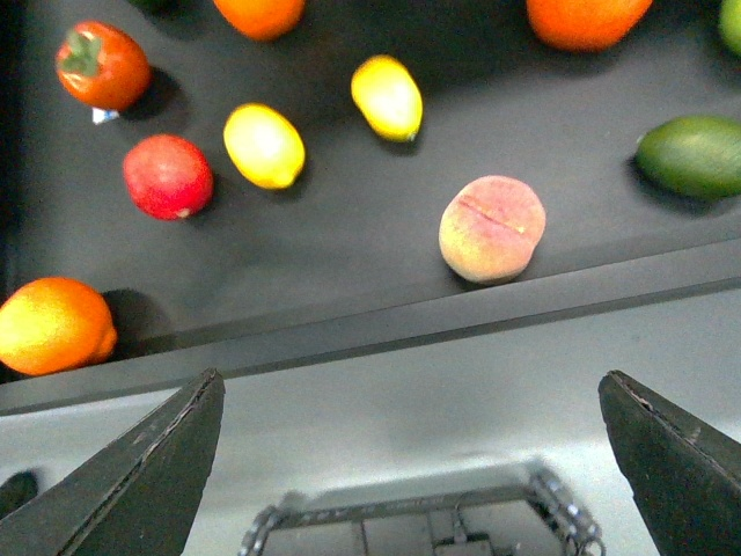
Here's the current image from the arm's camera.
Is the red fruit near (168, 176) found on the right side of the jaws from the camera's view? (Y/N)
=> N
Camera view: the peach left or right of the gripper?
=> right
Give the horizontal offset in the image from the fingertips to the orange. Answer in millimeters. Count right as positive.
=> -294
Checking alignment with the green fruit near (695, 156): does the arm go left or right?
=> right
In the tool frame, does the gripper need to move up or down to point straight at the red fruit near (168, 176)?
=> down
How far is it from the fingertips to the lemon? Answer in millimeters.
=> 352
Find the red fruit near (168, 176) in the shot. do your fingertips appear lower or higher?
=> lower
